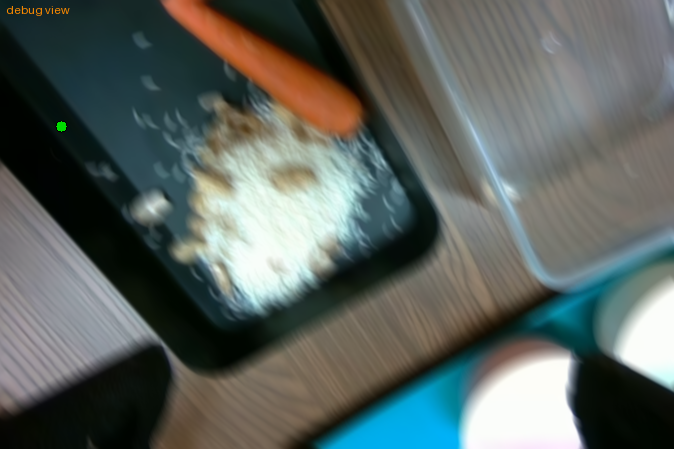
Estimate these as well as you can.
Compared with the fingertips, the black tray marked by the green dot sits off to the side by 19.0 centimetres left.
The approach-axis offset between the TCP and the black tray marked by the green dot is 18.2 centimetres.
